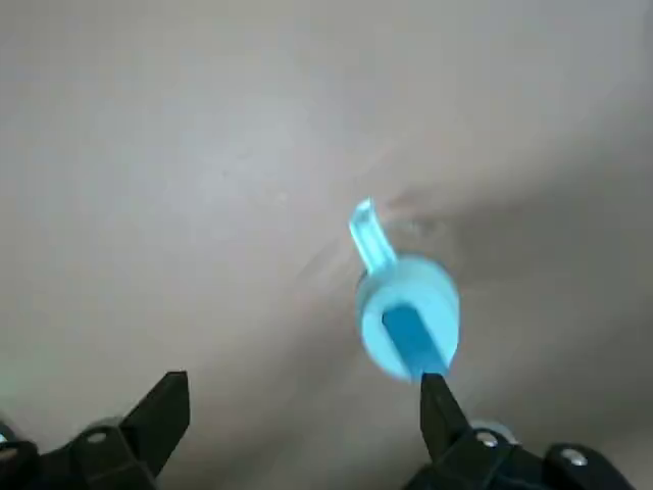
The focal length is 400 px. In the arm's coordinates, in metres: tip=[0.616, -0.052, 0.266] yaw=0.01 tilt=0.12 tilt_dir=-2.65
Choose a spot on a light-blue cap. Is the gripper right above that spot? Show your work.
Light-blue cap: at (406, 296)
Where the gripper would land: (351, 252)
Gap right in the picture: about 0.046 m
Gap up in the picture: about 0.005 m, after correcting for the viewing angle (in raw pixels, the point is below the landing spot)
Picture right, in the arm's axes = (cos(yaw), sin(yaw)) = (cos(0.01), sin(0.01)) = (1.000, 0.010)
Picture up, in the arm's axes = (-sin(yaw), cos(yaw)) = (-0.010, 1.000)
Move = gap right * picture right + gap up * picture up = 0.046 * (1.000, 0.010) + 0.005 * (-0.010, 1.000) = (0.046, 0.005) m
New position = tip + move = (0.616, -0.052) + (0.046, 0.005) = (0.662, -0.047) m
Length of the move = sqrt(0.046^2 + 0.005^2) = 0.046 m
Lined up (within 0.02 m)? 0.046 >= 0.02, so no
